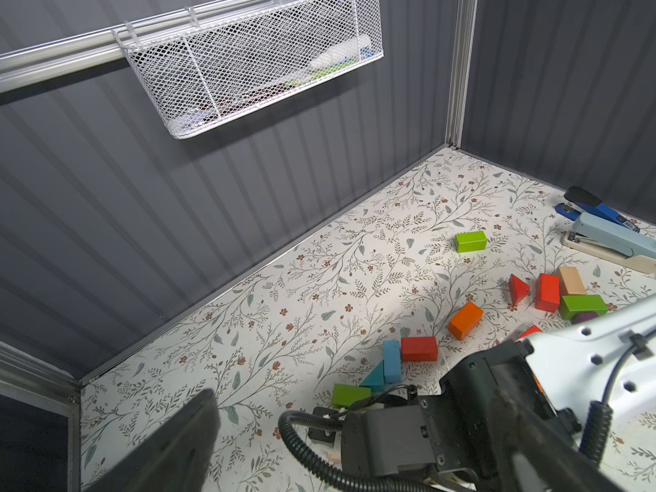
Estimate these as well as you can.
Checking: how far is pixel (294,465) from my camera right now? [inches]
16.2

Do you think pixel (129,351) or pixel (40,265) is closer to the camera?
pixel (40,265)

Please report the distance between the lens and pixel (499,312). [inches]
19.2

